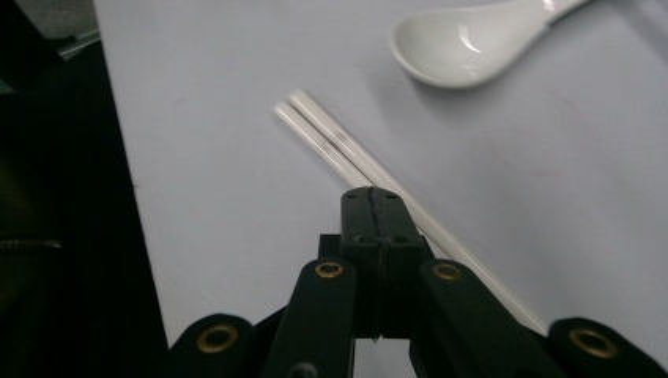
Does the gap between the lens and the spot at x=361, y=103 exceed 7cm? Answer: yep
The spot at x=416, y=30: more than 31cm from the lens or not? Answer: nope
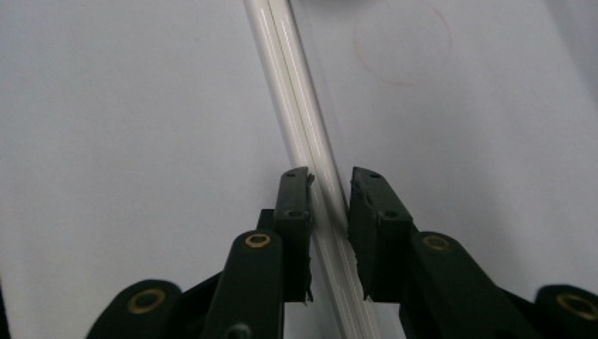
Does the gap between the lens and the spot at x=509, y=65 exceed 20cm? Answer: nope
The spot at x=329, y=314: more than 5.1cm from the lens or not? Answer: yep
